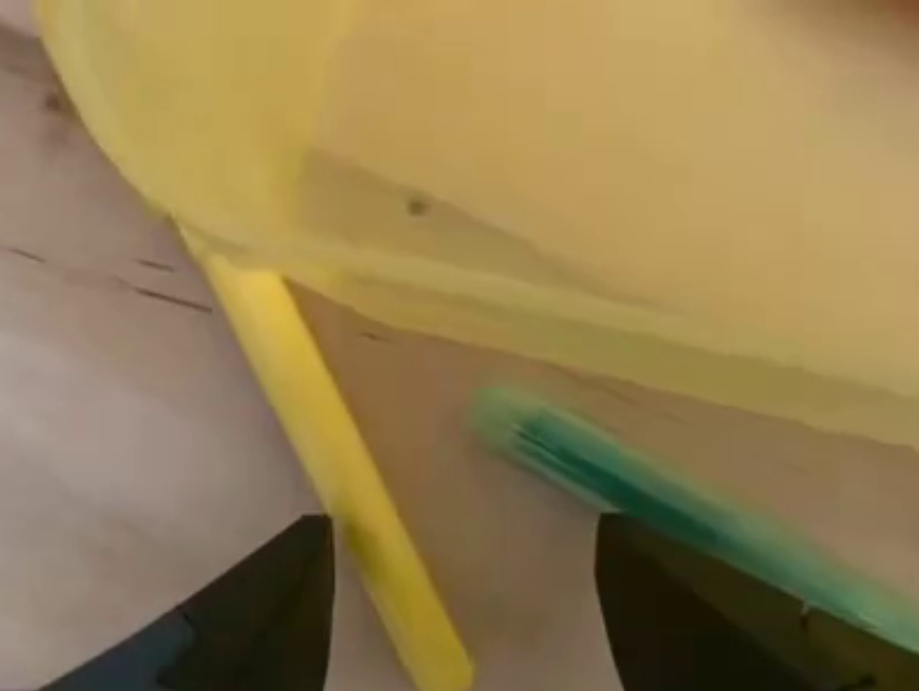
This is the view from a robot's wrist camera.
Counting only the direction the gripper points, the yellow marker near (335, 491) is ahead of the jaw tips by 0.009m.
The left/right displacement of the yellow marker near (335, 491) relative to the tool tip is 0.021m left.
